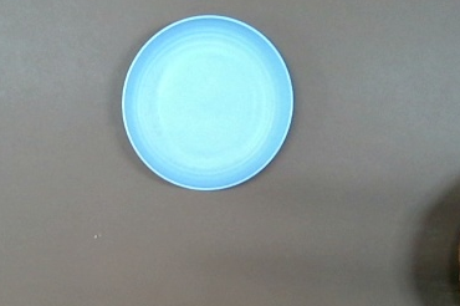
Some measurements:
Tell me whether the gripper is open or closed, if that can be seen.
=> The gripper can't be clearly seen in this photo, so it isn't possible to tell whether it is open or closed.
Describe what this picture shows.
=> A round, empty light blue plate lies on a plain brownish-grey surface, with a dark shape partly visible at the lower right edge.
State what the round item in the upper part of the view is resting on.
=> The blue plate is on a plain brownish-grey surface.
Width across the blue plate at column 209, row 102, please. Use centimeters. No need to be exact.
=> 20 cm.
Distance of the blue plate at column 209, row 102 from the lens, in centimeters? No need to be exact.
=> 58 cm.
